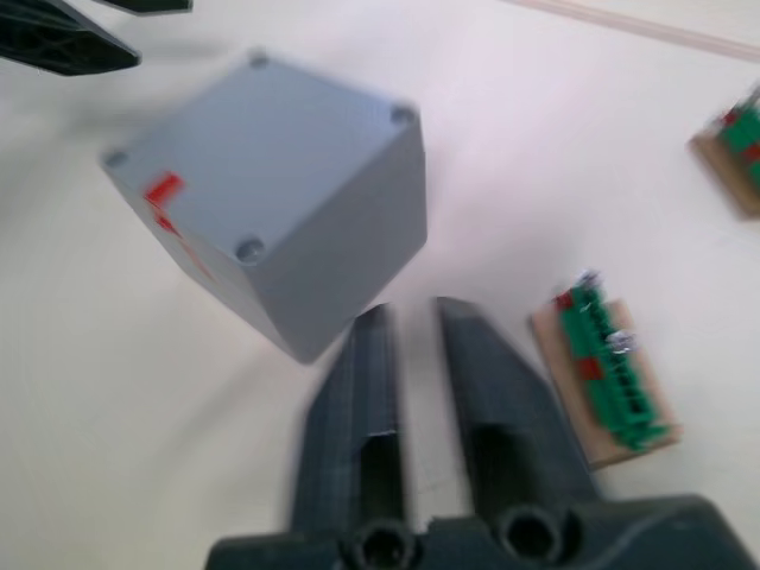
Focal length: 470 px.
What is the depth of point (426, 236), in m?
0.175
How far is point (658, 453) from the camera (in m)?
0.135
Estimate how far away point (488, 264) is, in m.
0.171
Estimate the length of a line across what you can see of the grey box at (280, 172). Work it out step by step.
Actual size ≈ 8.7 cm
Edges: (201, 96), (390, 278)
Size in the image = √((390 - 201)² + (278 - 96)²) = 262 px
